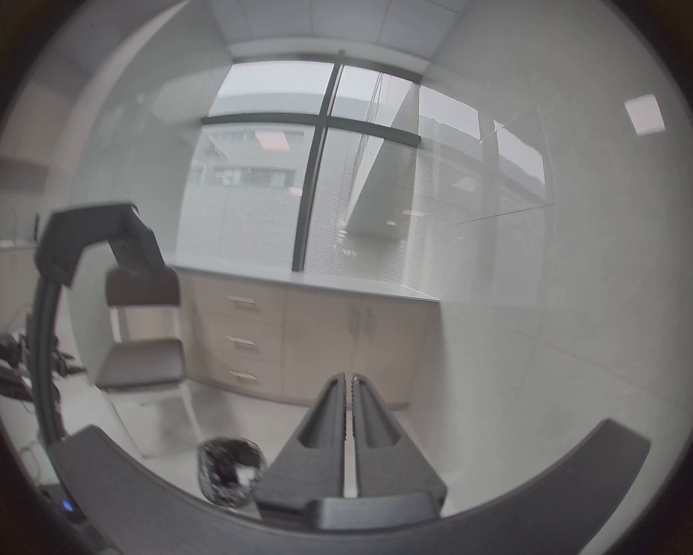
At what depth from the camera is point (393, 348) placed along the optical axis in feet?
3.151

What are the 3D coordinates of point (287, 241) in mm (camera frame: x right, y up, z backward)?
(-449, 268, -1390)

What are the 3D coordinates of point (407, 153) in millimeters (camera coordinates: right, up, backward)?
(526, 1053, -1385)

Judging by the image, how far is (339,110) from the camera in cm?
132.0

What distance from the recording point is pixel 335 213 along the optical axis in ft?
4.492

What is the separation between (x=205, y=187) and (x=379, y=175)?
149.4 cm

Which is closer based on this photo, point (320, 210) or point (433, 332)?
point (433, 332)

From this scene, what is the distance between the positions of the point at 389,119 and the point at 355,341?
72.56 inches

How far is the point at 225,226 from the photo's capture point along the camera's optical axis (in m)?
1.350

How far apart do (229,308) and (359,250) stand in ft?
3.148

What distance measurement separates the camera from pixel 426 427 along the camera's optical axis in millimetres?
796

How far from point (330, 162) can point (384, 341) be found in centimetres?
133.9

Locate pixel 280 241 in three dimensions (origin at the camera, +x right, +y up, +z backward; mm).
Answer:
(-500, 267, -1387)

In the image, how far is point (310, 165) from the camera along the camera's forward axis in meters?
1.311

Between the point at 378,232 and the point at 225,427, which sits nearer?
the point at 225,427

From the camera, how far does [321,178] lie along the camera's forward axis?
1346 millimetres

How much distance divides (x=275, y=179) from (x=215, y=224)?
624 mm

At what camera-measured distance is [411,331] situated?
0.958 metres

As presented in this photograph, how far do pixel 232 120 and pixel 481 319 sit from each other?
2342 millimetres

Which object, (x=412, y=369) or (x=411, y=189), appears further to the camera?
(x=411, y=189)

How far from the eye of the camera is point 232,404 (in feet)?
2.921
